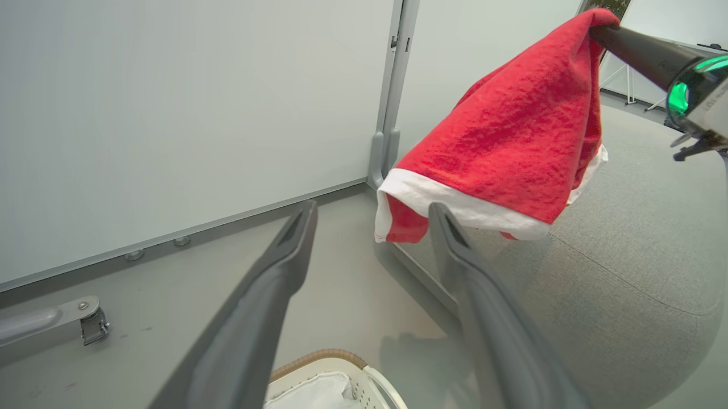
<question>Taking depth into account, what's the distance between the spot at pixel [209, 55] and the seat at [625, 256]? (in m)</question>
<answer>0.725 m</answer>
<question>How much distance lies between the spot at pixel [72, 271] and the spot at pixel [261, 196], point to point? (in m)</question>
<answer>0.445 m</answer>
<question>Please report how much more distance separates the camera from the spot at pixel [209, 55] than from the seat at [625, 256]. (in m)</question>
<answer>0.137 m</answer>
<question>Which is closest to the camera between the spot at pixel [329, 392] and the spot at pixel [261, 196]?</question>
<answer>the spot at pixel [329, 392]</answer>
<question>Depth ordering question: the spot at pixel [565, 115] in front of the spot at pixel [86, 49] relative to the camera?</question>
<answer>yep</answer>
